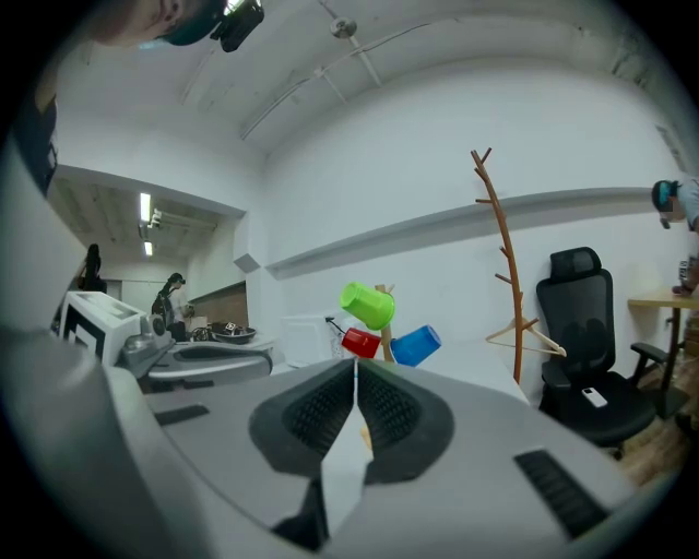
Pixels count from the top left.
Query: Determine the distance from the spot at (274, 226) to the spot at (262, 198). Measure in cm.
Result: ~56.0 cm
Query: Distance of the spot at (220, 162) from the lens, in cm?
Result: ~129.0 cm
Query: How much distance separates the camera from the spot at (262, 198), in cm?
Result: ~177.4 cm
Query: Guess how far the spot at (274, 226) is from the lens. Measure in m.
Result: ~1.609 m
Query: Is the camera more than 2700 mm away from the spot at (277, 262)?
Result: no
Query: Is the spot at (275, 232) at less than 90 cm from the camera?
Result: no
